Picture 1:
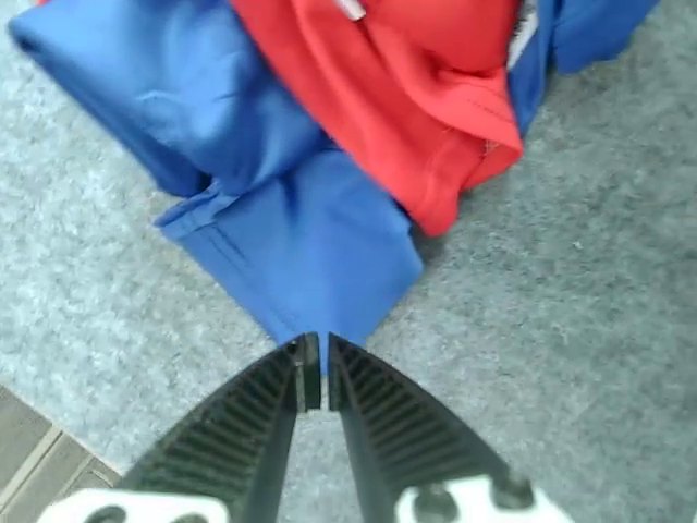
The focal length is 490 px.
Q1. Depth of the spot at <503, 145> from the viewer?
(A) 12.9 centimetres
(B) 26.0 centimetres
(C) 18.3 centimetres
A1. (C) 18.3 centimetres

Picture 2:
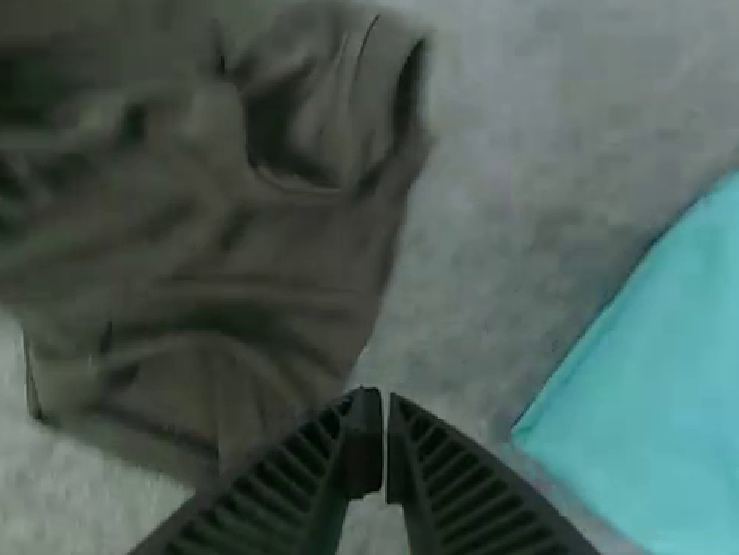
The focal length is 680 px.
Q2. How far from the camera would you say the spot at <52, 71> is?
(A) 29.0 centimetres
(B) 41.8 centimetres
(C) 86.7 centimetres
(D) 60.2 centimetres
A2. (A) 29.0 centimetres

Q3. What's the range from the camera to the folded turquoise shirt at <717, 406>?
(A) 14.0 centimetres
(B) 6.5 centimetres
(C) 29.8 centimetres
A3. (C) 29.8 centimetres

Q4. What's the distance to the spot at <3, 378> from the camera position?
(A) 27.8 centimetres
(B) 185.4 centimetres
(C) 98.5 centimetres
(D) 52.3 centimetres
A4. (A) 27.8 centimetres

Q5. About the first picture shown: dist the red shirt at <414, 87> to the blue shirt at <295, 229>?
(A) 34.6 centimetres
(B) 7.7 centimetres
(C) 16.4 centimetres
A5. (B) 7.7 centimetres

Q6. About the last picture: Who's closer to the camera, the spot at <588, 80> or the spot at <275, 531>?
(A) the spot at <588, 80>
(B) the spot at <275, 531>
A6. (B) the spot at <275, 531>

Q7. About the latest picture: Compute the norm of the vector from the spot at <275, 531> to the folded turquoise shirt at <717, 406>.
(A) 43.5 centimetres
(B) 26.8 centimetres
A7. (B) 26.8 centimetres

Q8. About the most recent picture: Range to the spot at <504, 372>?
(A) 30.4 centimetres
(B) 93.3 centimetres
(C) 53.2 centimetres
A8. (A) 30.4 centimetres

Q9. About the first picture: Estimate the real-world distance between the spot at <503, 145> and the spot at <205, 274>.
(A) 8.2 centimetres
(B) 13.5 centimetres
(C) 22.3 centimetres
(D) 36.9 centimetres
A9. (B) 13.5 centimetres

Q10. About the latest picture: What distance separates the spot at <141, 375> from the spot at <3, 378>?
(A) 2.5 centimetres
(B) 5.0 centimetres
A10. (B) 5.0 centimetres

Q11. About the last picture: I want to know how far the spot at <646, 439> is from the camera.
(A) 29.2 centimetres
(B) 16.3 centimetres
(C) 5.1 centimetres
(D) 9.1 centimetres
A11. (A) 29.2 centimetres

